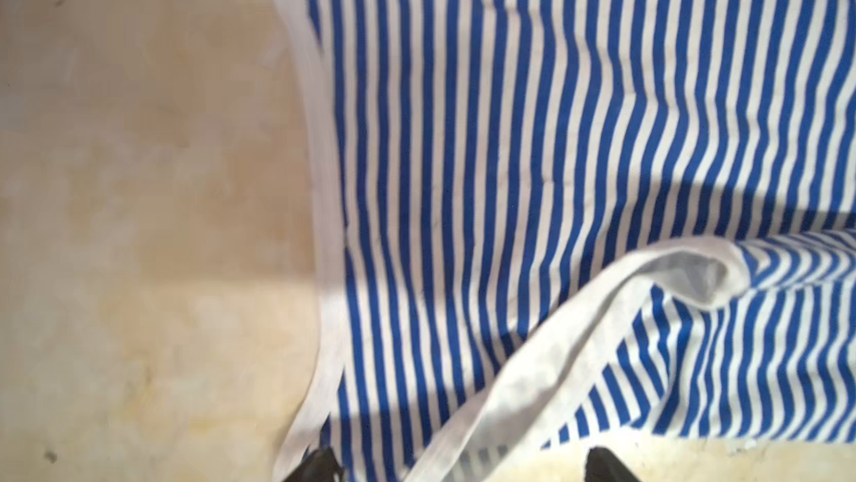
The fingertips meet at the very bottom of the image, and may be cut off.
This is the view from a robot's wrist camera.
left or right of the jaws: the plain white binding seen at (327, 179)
Left
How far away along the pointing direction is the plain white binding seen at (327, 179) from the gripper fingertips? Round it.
9cm
